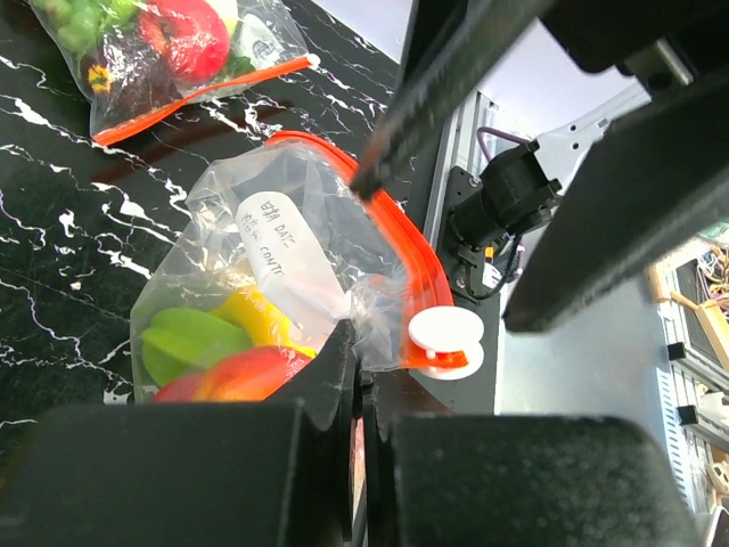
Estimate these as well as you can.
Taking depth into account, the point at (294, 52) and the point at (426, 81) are 18.8 inches apart.
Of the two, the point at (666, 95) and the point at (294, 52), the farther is the point at (294, 52).
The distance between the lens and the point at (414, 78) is 3.7 inches.
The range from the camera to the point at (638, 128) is 4.3 inches.
